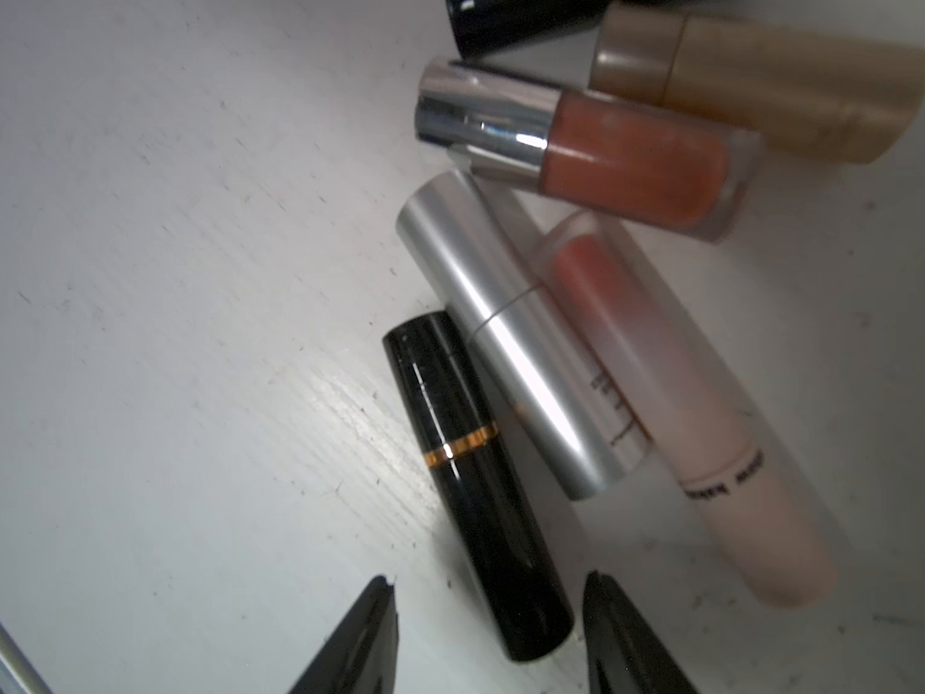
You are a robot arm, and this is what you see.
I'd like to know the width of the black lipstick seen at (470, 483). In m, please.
0.019 m
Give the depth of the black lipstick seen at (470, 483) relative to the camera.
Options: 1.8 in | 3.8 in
3.8 in
